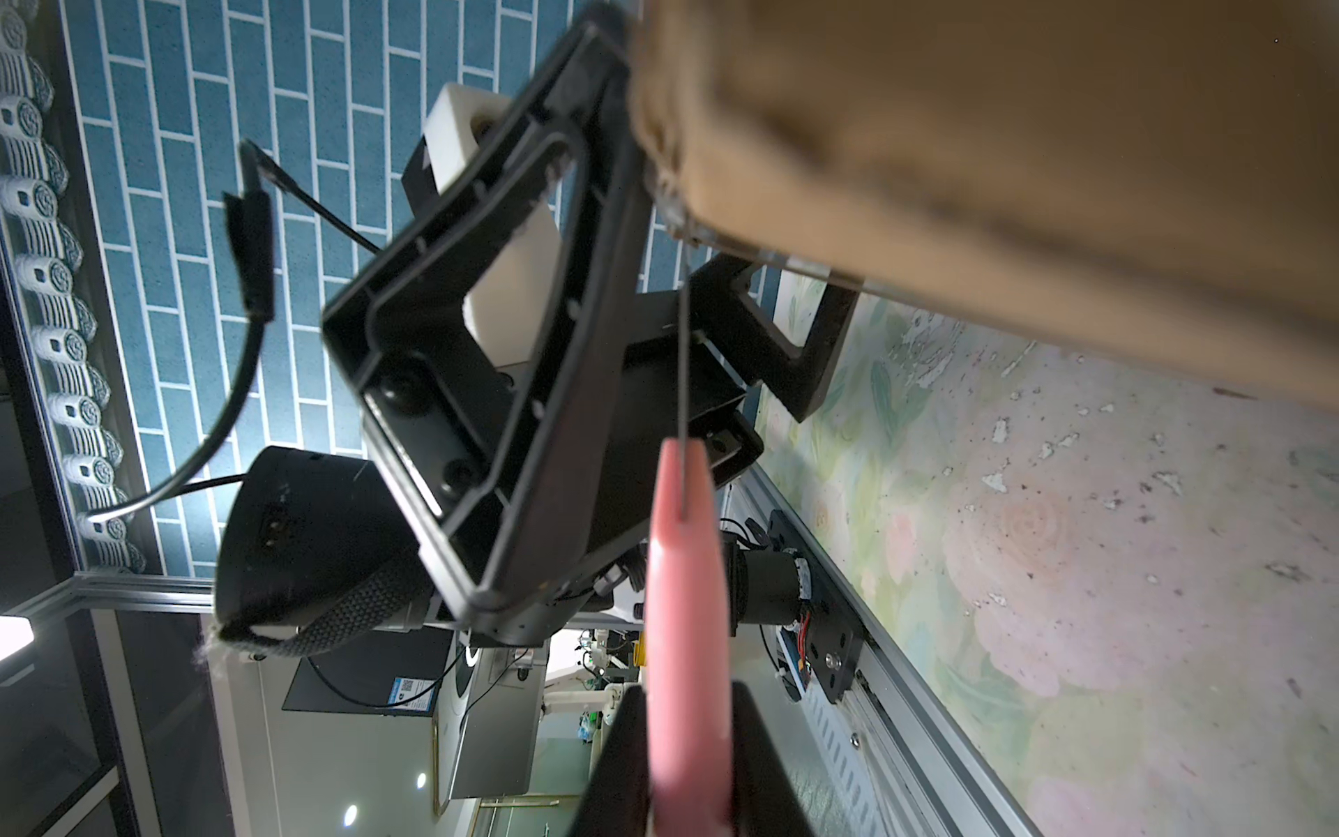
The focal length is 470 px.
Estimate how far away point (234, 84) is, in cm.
53.2
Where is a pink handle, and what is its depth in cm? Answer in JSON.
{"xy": [704, 716], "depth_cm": 6.2}
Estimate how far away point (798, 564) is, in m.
0.433
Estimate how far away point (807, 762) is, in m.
0.411
